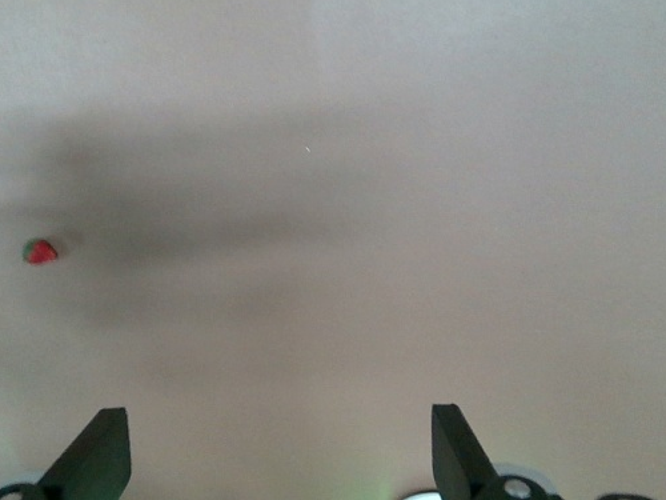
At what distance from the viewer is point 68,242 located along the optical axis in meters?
0.634

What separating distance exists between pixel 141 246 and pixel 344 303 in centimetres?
25.8

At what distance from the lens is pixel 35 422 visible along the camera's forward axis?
0.749 m

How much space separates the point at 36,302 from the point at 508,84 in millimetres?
636

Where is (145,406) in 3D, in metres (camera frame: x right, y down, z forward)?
(-0.261, 0.217, 0.718)

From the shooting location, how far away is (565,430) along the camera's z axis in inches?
26.14

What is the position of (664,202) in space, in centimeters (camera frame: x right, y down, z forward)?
(34.7, -5.1, 54.6)

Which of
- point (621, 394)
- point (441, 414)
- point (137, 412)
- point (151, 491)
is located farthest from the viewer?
point (151, 491)

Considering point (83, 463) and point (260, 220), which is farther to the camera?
point (260, 220)

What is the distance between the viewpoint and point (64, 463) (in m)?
0.117

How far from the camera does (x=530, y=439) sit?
0.674 m

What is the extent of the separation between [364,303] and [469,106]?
255mm

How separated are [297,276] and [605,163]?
0.357m

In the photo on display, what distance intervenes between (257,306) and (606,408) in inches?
17.52

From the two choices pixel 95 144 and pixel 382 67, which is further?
pixel 95 144

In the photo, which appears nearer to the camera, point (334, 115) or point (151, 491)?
point (334, 115)

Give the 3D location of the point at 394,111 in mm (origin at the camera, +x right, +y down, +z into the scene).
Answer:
(65, -146, 536)

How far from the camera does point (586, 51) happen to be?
19.60 inches

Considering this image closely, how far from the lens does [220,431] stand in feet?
2.370

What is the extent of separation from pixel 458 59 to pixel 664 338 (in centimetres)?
39.7

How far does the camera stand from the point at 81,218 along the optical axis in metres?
0.619

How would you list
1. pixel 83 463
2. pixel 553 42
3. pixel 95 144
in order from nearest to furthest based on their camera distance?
pixel 83 463 < pixel 553 42 < pixel 95 144

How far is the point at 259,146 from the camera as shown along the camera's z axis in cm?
56.5
